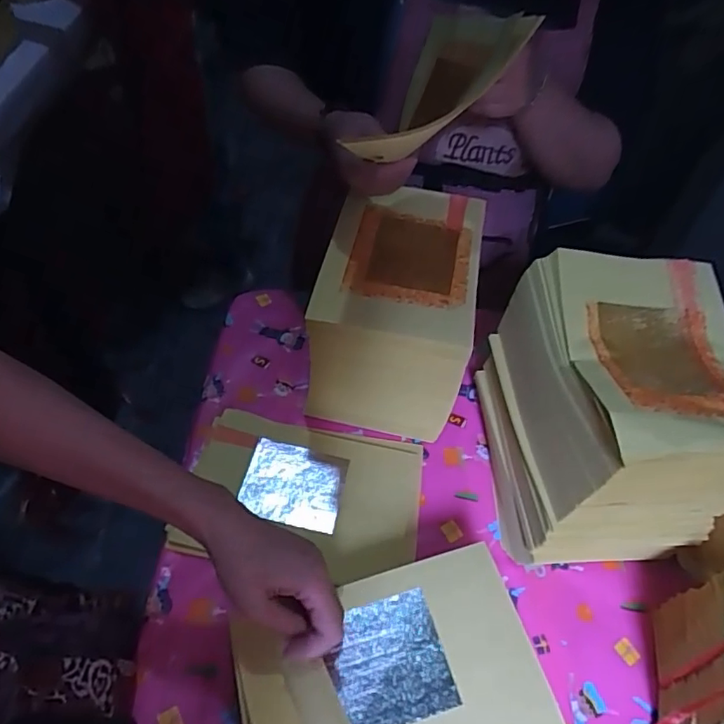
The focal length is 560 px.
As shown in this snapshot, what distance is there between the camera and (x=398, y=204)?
25.08 inches

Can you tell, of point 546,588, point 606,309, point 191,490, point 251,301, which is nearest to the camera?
point 191,490

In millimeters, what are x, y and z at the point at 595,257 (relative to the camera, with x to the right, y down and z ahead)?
(218, -98, 520)

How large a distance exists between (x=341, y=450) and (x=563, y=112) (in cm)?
42.1

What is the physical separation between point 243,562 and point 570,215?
3.880ft

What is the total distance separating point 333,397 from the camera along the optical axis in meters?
0.627

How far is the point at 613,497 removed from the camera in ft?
1.508

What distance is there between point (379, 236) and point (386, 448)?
0.791ft

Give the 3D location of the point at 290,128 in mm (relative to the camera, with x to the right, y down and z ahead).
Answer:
(-89, -289, 689)

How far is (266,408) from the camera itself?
674mm

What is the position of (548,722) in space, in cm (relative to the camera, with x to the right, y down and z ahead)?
(14.0, 27.0, 41.6)

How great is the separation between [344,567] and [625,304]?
370 mm

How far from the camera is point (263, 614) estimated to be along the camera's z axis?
40.6cm

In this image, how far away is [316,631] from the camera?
40.0cm

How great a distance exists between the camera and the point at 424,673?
440 millimetres

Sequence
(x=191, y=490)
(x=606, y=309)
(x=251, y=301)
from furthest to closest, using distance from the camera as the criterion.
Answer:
(x=251, y=301), (x=606, y=309), (x=191, y=490)

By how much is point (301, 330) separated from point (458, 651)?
1.407 feet

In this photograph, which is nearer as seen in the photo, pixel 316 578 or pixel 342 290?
pixel 316 578

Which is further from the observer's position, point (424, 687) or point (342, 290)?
point (342, 290)

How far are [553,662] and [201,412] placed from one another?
451 millimetres

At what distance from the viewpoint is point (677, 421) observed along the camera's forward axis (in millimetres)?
414

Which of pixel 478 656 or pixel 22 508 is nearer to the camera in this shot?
pixel 478 656

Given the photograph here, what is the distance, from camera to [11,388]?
35.9 centimetres
